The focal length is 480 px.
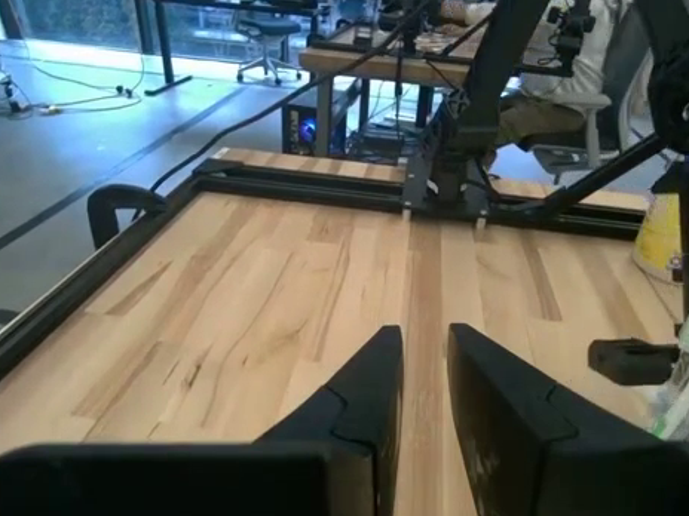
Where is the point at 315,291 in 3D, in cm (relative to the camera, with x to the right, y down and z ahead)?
(-3.0, 3.7, 53.3)

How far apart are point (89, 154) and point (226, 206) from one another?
2.934 metres

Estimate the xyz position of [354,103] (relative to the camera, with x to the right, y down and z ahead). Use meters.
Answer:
(0.068, -0.981, 3.047)

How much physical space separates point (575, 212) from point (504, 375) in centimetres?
69.7

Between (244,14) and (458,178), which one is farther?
(244,14)

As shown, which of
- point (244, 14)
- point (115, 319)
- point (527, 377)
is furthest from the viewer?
point (244, 14)

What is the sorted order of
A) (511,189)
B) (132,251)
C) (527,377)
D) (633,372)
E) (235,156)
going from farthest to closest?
1. (235,156)
2. (511,189)
3. (132,251)
4. (633,372)
5. (527,377)

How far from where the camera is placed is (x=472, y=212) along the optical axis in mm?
673

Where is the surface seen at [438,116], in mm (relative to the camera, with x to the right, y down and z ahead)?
(126, -188, 630)

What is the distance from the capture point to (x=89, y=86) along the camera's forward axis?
439.1cm

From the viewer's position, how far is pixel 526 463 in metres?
0.062

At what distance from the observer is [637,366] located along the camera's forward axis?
0.934ft

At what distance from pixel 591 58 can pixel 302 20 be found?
3338 mm

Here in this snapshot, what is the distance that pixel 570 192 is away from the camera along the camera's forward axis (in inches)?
25.51

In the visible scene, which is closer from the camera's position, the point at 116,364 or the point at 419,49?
the point at 116,364

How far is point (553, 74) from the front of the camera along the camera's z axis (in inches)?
70.94

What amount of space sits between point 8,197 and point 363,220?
2643 millimetres

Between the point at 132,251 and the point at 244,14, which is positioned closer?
the point at 132,251

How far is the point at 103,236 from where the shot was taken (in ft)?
2.096

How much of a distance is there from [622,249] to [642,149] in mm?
139

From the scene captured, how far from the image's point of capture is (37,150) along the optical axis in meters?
3.215

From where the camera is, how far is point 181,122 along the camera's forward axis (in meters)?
3.843

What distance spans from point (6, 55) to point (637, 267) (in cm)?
593.5
